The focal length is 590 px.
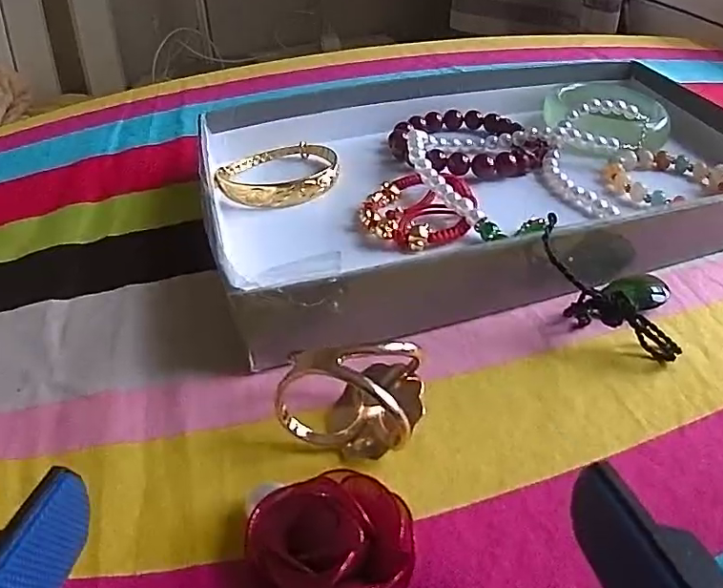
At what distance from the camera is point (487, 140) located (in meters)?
0.303

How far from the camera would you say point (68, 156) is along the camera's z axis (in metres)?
0.358

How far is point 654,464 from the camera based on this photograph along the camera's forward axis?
0.152 m

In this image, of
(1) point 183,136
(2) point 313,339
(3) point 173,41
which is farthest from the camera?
(3) point 173,41

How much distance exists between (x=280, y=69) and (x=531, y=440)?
391mm

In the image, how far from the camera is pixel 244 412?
178 millimetres

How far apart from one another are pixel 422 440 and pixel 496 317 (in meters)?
0.060

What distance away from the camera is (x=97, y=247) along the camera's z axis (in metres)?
0.260

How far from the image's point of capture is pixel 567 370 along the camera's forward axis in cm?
18.5

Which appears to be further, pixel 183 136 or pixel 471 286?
pixel 183 136

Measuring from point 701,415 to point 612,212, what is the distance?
0.360 ft

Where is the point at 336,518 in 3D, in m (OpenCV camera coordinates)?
(-0.005, 0.050, 0.124)

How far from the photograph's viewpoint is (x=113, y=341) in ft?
0.678

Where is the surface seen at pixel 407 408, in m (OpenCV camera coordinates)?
(0.013, 0.031, 0.158)

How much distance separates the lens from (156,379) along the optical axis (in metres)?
0.191

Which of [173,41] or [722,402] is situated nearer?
[722,402]

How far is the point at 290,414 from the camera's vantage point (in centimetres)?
16.4

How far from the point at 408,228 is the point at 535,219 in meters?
0.062

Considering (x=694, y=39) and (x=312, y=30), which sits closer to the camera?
(x=694, y=39)

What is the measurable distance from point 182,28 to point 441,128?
2.566ft

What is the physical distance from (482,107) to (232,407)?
0.247 m

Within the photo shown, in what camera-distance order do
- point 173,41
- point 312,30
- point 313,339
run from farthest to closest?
point 312,30, point 173,41, point 313,339

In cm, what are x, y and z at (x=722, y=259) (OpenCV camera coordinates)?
(16.2, -1.6, 22.8)
